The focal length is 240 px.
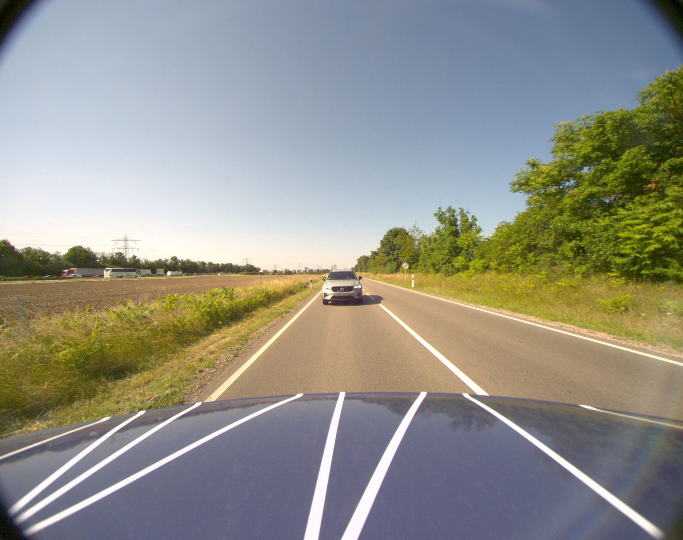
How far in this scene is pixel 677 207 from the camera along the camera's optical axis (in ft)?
22.7

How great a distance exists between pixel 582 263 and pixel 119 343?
621 inches

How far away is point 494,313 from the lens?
8975mm

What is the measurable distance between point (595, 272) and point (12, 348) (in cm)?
1731

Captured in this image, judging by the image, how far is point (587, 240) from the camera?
9067 millimetres

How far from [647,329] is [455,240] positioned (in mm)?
14910

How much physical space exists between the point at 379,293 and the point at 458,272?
8.84 meters

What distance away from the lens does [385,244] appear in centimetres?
4357

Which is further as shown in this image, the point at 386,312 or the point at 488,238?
the point at 488,238

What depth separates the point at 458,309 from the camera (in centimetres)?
945

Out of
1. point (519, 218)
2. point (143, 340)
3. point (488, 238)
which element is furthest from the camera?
point (488, 238)

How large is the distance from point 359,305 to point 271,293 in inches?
208

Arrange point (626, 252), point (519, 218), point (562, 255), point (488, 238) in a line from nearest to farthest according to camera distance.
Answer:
point (626, 252) → point (562, 255) → point (519, 218) → point (488, 238)

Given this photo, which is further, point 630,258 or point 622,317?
point 630,258

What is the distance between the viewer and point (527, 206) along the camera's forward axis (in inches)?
512

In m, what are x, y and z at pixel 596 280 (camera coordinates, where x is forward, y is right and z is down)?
(9.29, 9.82, 0.32)

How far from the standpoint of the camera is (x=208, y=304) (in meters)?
8.21

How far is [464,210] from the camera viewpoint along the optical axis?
2092cm

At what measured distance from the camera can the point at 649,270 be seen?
23.5 feet

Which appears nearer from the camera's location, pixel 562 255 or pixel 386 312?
pixel 386 312

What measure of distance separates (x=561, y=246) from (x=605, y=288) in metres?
3.88

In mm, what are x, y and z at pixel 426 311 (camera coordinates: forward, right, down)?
(9387, 3274, 1507)

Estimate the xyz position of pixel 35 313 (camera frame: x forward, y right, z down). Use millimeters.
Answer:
(9987, -12773, 1714)
